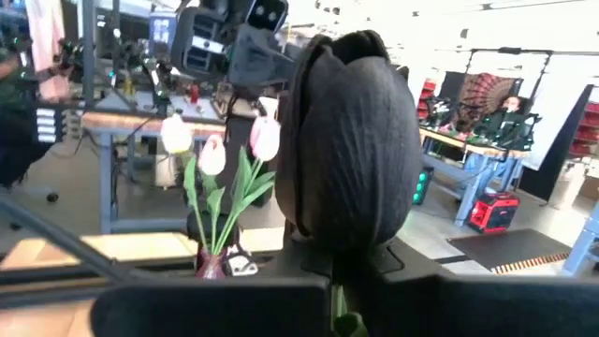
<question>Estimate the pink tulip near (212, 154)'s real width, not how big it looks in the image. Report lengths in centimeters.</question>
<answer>roughly 2.8 centimeters</answer>
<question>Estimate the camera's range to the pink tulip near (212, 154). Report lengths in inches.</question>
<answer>roughly 13.3 inches</answer>
